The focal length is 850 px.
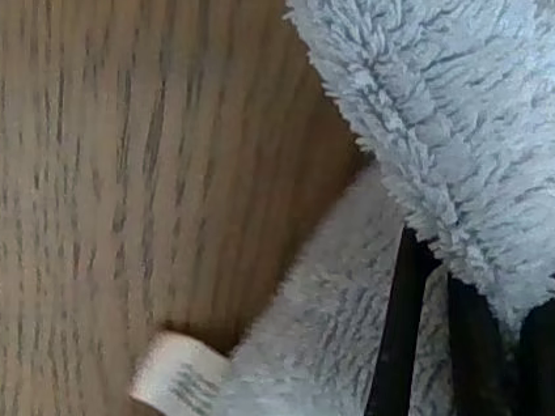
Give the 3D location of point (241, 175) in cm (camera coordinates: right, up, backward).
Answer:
(-0.7, 0.7, -18.7)

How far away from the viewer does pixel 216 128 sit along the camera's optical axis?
0.595ft

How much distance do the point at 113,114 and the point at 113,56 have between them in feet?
0.038

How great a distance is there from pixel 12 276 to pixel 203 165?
0.146ft

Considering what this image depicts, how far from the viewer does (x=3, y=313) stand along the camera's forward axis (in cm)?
18.7

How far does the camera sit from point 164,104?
17.6 centimetres

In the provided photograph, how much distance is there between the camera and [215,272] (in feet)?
0.641

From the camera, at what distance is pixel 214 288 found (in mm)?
197

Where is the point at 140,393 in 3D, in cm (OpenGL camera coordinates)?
(-3.0, -4.3, -20.2)

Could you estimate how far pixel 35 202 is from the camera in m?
0.178

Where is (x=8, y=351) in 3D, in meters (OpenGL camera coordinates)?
(-0.056, -0.031, -0.190)

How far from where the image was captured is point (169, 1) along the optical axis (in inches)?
6.64

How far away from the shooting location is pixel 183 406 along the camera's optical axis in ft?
0.660

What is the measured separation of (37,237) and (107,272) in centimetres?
1.6

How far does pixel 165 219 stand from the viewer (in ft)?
0.612
